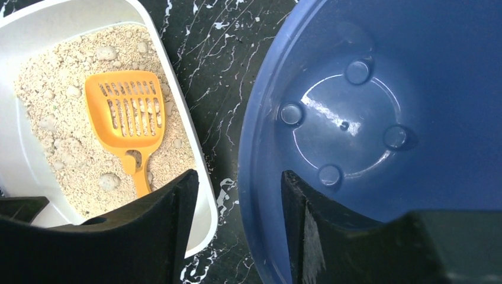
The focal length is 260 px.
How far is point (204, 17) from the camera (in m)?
0.370
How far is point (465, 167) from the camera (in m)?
0.270
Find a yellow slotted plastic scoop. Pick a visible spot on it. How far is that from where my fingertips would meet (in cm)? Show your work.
Where the fingertips would meet: pixel (237, 175), depth: about 14.9 cm
Yellow slotted plastic scoop: pixel (124, 100), depth: about 37.3 cm
Ahead = object depth - fingertip depth = 37.3 - 14.9 = 22.4 cm
Right of the fingertips: about -17.7 cm
Down from the fingertips: about -8.2 cm
Distance = sqrt(ahead^2 + right^2 + down^2) = sqrt(22.4^2 + (-17.7)^2 + (-8.2)^2) = 29.7 cm
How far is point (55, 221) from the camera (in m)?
0.402
